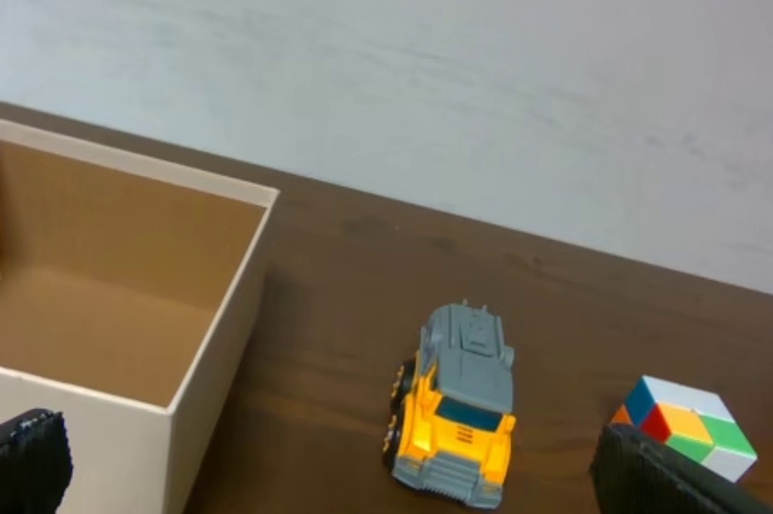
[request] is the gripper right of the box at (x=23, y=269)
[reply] yes
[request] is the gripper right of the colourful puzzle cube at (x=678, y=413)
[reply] no
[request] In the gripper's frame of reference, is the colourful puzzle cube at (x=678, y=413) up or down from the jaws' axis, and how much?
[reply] 14cm down
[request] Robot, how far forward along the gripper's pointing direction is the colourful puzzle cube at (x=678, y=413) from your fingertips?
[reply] 18cm
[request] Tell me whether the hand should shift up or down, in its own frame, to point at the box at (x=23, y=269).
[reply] down
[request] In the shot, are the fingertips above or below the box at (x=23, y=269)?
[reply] below
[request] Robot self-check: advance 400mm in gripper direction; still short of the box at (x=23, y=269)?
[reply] no
